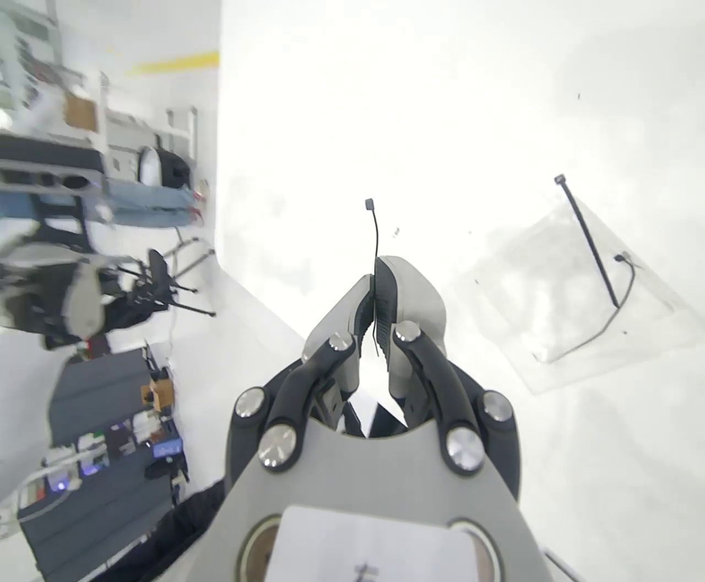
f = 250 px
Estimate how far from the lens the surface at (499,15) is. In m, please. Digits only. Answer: 0.19
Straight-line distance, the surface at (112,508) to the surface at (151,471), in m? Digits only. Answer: 0.54
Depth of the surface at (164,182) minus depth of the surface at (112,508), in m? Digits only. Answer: -0.79
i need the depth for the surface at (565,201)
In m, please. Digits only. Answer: 0.17
